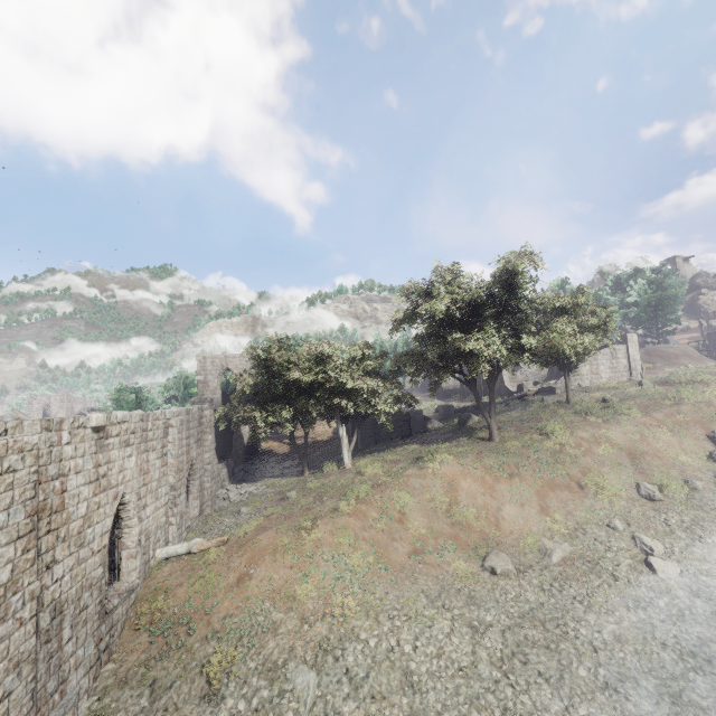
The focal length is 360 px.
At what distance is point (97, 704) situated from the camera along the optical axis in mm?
9797

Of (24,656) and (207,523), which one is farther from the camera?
(207,523)

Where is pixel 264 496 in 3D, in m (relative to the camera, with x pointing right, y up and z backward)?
(-5.92, -8.75, -22.67)

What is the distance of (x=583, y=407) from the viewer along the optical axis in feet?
86.5

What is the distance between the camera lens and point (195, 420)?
20.4 metres

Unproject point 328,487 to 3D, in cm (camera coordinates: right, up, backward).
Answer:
(-171, -744, -2062)

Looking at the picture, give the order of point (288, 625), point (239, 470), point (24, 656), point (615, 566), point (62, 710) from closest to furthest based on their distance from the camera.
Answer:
point (24, 656) → point (62, 710) → point (288, 625) → point (615, 566) → point (239, 470)

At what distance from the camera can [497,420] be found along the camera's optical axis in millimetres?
28516

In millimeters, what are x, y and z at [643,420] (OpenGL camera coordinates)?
(19474, -4230, -24391)

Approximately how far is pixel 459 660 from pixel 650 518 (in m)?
12.8

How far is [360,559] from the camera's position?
46.1ft

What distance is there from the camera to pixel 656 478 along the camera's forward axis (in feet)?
64.5

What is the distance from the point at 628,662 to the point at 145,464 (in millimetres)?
17489

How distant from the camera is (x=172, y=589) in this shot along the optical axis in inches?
508

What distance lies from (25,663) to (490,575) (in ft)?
46.5

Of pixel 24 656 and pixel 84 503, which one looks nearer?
pixel 24 656

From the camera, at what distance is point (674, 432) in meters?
23.3

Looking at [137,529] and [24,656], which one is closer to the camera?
[24,656]

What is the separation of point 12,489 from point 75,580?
3811 mm

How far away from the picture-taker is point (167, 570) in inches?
539

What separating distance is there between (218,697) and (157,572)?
5.66 meters

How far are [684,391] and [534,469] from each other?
1542cm

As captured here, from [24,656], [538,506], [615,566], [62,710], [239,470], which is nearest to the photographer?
[24,656]
